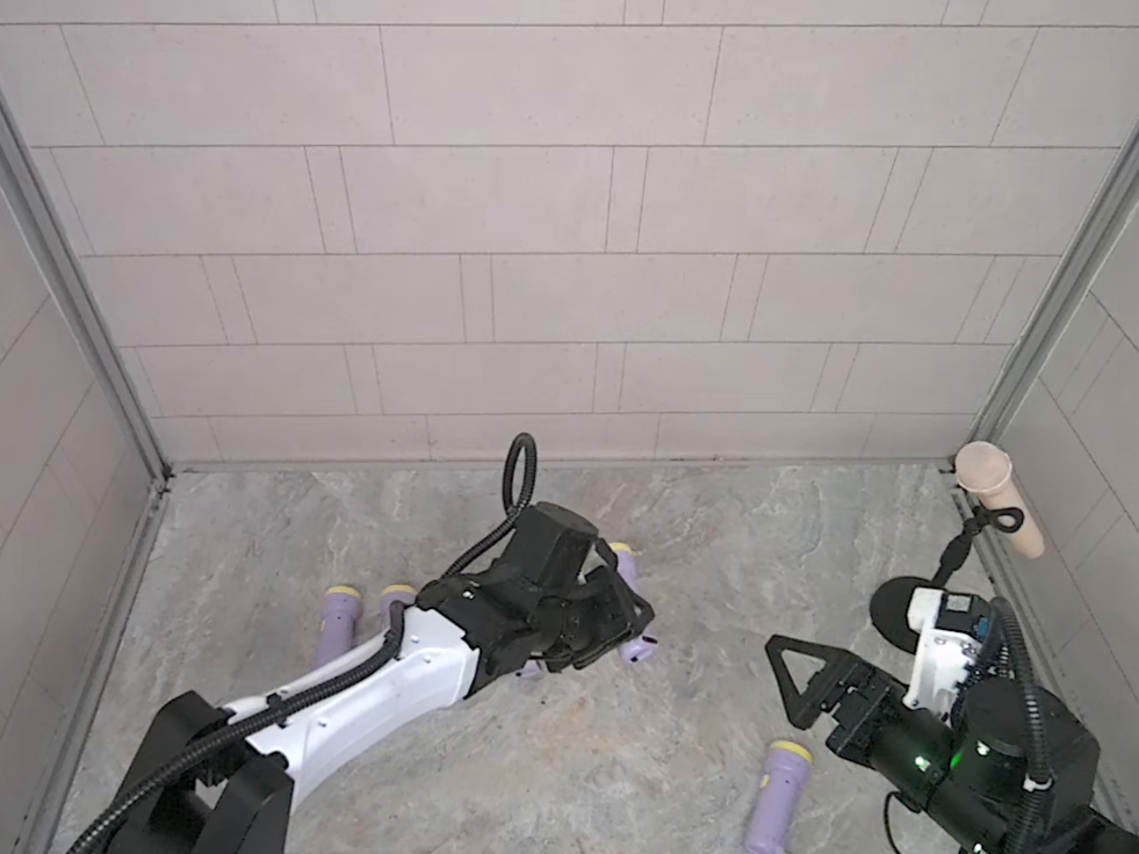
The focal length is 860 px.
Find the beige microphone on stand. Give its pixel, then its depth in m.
(983, 468), 0.823 m
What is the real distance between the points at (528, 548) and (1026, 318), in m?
0.791
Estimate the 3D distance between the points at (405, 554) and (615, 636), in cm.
44.0
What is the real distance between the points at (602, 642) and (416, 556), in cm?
41.8
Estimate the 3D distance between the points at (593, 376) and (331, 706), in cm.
73.5
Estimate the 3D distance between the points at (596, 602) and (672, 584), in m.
0.354
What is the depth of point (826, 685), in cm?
59.4
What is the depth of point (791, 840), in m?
0.874
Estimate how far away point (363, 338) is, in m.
1.092
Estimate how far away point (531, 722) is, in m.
0.959
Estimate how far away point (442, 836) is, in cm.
87.5
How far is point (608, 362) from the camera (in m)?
1.133
